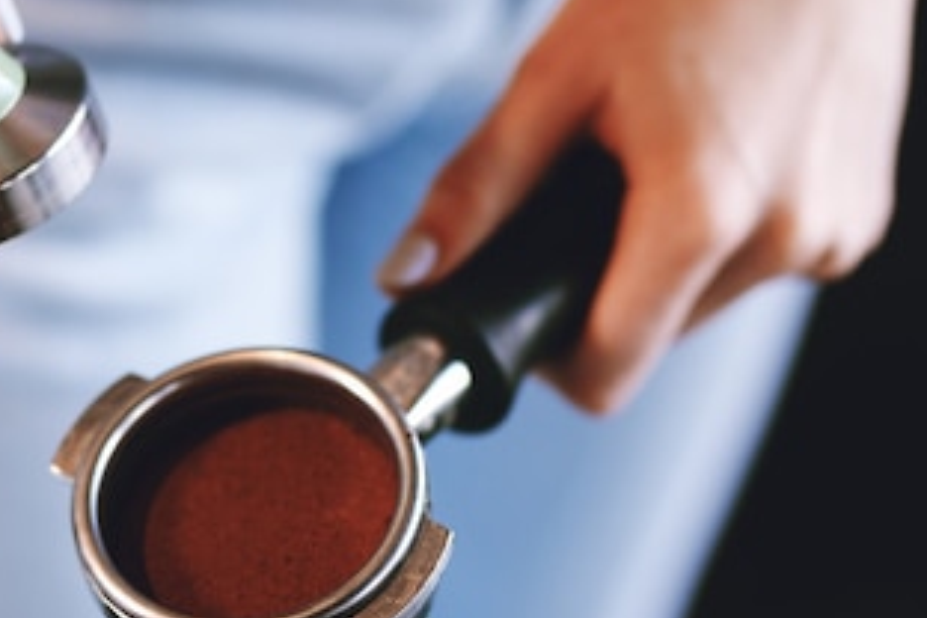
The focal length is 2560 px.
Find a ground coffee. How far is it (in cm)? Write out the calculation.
Location: (262, 512)
Edge pixels: (126, 571), (390, 456)
Size in pixels = √((390 − 126)² + (571 − 456)²) = 288 px
Physical size ≈ 5.1 cm
Distance = focal length × physical size / size in pixels = 2560 × 5.1 / 288 = 45.3 cm
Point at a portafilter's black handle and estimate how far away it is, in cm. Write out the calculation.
Location: (521, 286)
Edge pixels: (450, 426), (613, 158)
Size in pixels = √((613 − 450)² + (426 − 158)²) = 314 px
Physical size ≈ 6.6 cm
Distance = focal length × physical size / size in pixels = 2560 × 6.6 / 314 = 53.8 cm
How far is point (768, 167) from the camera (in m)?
0.60
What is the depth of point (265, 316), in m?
0.70
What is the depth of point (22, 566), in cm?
68.2
